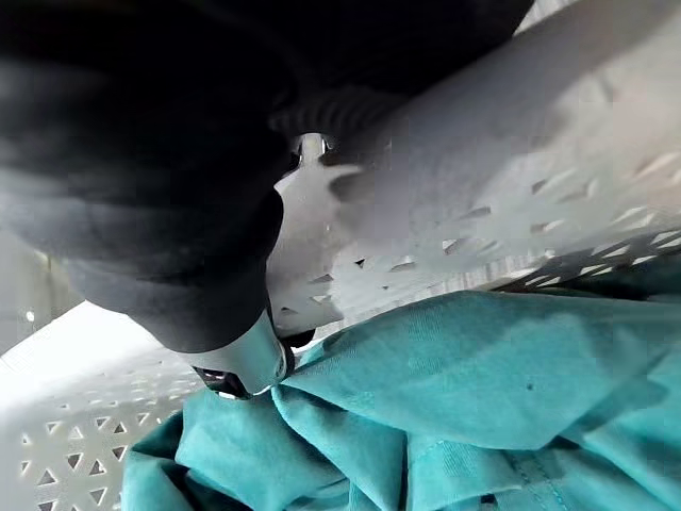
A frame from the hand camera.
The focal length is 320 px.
The distance between the lens and pixel (519,252) is 8.3 centimeters.
From the camera's viewpoint, the closer of pixel (479,95) and pixel (251,468) is pixel (479,95).
Pixel (137,361) appears at a camera distance of 10.2 centimeters.
Measured in 3D, the distance from pixel (403,194) to pixel (137,361) is 9.6 centimeters.
The direct distance between pixel (251,468) and pixel (649,359) works out to 12.8 centimeters.
Between pixel (129,424) and pixel (649,359), the one more in the foreground is pixel (649,359).
As the crow flies, pixel (519,252) to pixel (129,424) is 18.9 centimeters.
The camera is separated from pixel (403,194) by 6.2 centimeters.
